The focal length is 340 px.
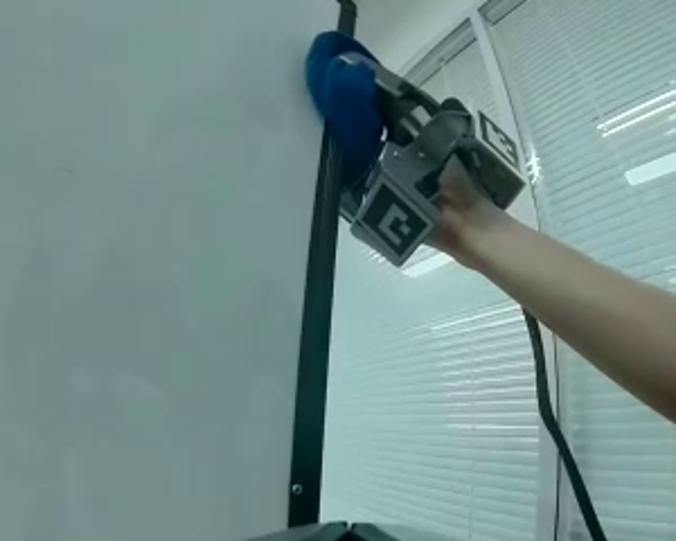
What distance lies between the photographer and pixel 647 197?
44.8 cm

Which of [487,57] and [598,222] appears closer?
[598,222]

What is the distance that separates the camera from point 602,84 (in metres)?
0.549

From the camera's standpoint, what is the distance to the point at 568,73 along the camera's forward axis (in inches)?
24.23

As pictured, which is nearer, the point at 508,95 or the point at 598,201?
the point at 598,201

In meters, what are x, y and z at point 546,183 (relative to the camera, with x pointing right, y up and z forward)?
(0.400, 0.184, 0.612)

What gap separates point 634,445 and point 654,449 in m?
0.031

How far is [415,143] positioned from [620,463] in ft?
1.739

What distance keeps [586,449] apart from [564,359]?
0.504 ft

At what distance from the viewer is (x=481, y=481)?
1.746 feet

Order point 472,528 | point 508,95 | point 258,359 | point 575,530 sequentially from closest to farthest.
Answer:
point 258,359
point 575,530
point 472,528
point 508,95

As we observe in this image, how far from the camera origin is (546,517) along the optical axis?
0.403 m

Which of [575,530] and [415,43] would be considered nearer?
[575,530]

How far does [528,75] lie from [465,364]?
0.672m

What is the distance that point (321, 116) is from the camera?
0.909 feet

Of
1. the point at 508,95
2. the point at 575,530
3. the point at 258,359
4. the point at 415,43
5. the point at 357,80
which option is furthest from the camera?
the point at 415,43

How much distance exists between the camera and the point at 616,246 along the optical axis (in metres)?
0.478

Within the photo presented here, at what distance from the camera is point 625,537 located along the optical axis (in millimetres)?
305

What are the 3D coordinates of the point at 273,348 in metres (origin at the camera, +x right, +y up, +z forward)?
(-0.038, -0.045, 0.194)

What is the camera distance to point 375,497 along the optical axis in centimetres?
72.4

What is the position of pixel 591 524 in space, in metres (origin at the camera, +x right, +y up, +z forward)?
(0.389, -0.360, 0.343)

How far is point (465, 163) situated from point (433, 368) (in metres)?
0.532

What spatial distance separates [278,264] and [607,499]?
1.894ft
